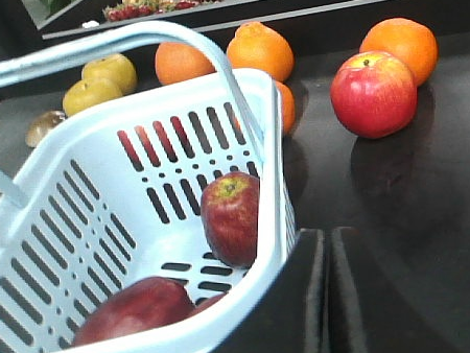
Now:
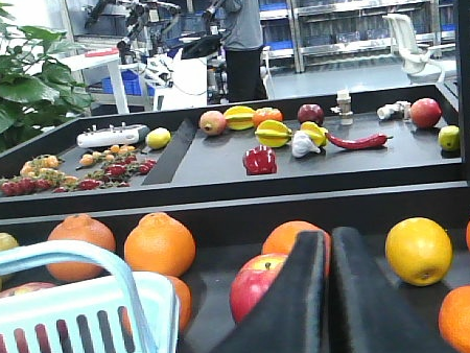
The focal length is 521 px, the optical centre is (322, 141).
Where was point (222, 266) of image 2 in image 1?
[322, 72]
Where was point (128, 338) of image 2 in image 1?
[238, 131]
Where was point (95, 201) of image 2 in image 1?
[193, 18]
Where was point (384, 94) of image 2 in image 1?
out of view
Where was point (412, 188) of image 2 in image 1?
out of view
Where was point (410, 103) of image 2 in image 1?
out of view
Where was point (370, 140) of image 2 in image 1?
out of view
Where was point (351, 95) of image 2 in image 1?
out of view
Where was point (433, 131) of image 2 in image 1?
out of view
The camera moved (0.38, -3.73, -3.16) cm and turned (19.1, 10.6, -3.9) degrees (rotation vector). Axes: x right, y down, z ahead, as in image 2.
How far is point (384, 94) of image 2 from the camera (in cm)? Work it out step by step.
Match in image 1: out of view, so can't triangulate
Estimated depth ≈ 154.3 cm
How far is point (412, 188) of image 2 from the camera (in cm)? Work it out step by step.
Match in image 1: out of view, so can't triangulate
Estimated depth ≈ 81.4 cm
